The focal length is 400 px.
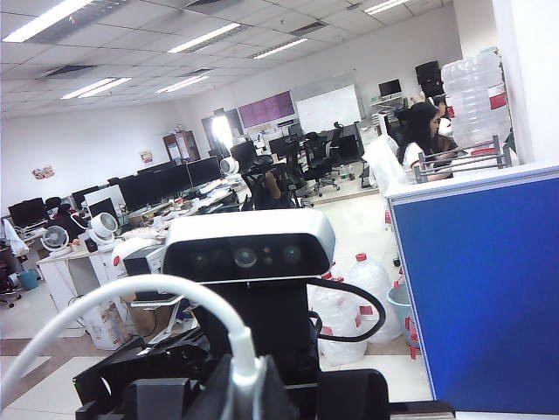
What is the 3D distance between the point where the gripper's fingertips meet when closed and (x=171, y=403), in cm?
8.3

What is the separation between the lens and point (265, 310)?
0.20 meters

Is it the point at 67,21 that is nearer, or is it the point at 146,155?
the point at 67,21

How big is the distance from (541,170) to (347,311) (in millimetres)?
1218

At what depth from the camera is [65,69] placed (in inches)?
160.67

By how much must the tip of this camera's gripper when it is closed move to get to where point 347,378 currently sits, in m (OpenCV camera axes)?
(0.035, 0.033, 0.069)

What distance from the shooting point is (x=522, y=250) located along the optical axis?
594mm

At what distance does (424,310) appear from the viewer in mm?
677

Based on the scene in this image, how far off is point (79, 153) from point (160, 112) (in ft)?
4.06

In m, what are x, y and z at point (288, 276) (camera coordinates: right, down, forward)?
(0.002, 0.030, 0.174)

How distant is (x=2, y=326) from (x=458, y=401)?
13.345 feet

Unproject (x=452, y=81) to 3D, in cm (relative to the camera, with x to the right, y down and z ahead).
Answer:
(68.9, -51.9, 163.5)

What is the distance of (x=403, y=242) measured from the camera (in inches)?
26.07

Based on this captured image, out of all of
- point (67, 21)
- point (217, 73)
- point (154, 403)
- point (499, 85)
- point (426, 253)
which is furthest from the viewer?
point (217, 73)

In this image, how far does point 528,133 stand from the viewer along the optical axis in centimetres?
136.8

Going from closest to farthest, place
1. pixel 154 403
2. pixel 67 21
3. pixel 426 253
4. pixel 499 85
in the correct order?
pixel 154 403, pixel 426 253, pixel 499 85, pixel 67 21

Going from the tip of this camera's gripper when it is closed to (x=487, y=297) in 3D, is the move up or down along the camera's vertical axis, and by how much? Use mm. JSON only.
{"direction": "down", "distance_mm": 102}

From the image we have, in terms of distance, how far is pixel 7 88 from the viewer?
164.04 inches

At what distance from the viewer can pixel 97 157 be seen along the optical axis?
215.42 inches

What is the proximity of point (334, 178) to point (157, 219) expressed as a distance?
287.7cm

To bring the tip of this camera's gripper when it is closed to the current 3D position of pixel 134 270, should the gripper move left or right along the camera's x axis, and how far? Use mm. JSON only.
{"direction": "left", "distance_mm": 923}

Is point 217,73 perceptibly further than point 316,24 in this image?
Yes

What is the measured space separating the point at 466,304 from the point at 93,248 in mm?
2776

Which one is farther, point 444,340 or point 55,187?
point 55,187

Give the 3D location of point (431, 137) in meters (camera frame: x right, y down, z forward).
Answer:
(0.905, -0.437, 2.464)

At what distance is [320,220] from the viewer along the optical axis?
0.565ft

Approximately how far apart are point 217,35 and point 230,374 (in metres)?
4.59
